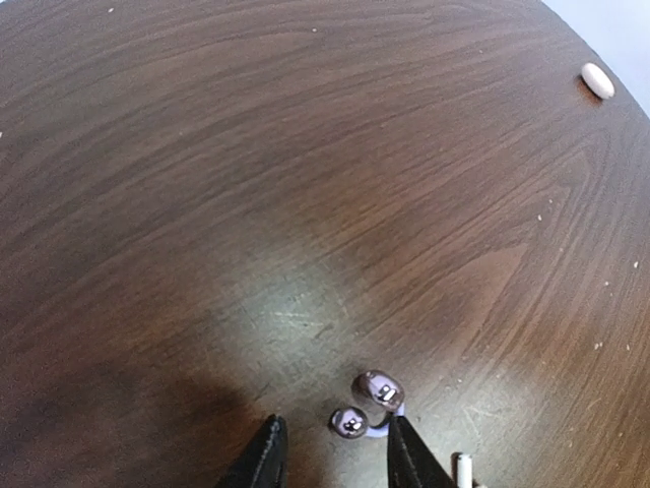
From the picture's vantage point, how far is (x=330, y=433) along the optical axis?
119 mm

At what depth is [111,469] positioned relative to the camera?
0.304 feet

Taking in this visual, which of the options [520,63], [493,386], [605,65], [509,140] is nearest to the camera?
[493,386]

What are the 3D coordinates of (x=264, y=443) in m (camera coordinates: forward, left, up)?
(0.074, 0.017, -0.047)

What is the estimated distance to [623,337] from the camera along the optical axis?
0.572 feet

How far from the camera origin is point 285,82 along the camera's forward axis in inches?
6.82

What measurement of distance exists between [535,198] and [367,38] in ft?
0.519

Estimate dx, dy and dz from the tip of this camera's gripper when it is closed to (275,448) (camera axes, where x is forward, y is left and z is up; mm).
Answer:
(-16, 16, 3)

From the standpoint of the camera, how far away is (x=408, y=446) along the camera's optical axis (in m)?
0.073

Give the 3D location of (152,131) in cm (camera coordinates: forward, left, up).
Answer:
(14.4, 8.9, 6.0)

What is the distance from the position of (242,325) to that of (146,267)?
4.6 centimetres

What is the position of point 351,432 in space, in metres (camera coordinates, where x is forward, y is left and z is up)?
(0.114, -0.007, -0.065)

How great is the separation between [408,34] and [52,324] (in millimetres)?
288

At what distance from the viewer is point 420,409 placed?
0.130 meters

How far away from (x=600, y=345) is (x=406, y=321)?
0.470ft

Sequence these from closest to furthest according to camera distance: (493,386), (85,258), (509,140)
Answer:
(85,258), (493,386), (509,140)

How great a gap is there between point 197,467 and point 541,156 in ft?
0.893

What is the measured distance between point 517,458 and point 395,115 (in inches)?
7.67

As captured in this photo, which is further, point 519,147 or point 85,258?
point 519,147

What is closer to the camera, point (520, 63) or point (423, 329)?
point (423, 329)

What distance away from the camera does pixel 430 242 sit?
15.9 centimetres

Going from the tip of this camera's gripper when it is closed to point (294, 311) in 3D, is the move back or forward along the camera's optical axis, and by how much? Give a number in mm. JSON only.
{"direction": "forward", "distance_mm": 39}

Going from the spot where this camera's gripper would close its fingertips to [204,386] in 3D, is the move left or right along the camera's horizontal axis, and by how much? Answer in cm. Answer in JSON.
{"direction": "left", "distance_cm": 4.9}

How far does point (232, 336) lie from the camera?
12.3 cm

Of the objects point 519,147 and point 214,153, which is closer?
point 214,153

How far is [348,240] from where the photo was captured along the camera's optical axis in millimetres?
149

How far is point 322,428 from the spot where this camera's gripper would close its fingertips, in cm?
2.9
